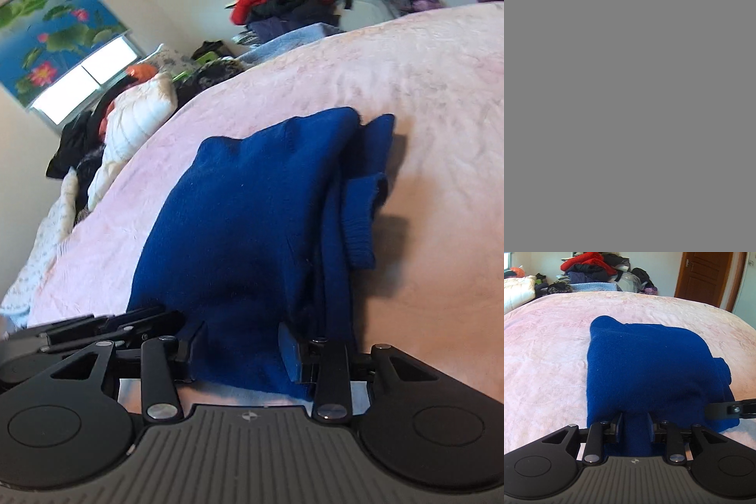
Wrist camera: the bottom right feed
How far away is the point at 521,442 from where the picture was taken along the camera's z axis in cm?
12.3

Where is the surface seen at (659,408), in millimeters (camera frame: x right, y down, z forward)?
(28, 29, 134)

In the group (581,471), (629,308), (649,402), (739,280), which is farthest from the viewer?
(739,280)

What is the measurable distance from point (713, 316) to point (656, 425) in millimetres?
559

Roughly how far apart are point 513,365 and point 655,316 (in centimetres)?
35.0

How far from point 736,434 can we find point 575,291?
3.128 feet

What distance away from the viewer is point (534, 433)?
0.135 m

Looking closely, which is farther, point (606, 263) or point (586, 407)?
point (606, 263)

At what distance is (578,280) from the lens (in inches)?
47.38

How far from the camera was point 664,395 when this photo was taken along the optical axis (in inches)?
5.52

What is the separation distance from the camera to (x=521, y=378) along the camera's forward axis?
7.24 inches

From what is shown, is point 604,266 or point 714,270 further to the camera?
point 714,270

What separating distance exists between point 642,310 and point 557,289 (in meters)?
0.486

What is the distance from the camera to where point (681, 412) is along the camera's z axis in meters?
0.136

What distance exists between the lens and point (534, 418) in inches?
5.80

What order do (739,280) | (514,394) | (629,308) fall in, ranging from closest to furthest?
(514,394) → (629,308) → (739,280)

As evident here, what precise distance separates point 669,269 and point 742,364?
2154 mm

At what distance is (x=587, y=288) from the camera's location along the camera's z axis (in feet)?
2.368

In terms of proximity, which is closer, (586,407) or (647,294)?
(586,407)

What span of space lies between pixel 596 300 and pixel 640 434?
441mm

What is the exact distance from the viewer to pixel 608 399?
0.436ft

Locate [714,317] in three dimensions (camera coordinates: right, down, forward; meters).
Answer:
(0.334, -0.244, 0.468)

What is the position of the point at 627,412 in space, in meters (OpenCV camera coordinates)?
(-0.002, 0.032, 0.129)
